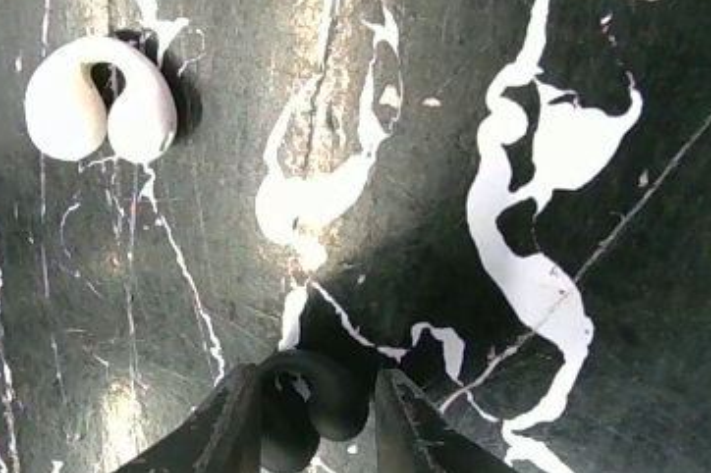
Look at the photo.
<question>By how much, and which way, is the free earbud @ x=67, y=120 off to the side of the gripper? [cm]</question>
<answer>4.6cm left</answer>
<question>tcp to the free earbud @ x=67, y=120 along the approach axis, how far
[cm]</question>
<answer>approximately 3.3cm</answer>
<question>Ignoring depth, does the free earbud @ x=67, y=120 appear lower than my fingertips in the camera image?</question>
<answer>no</answer>
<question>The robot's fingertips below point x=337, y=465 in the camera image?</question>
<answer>no</answer>
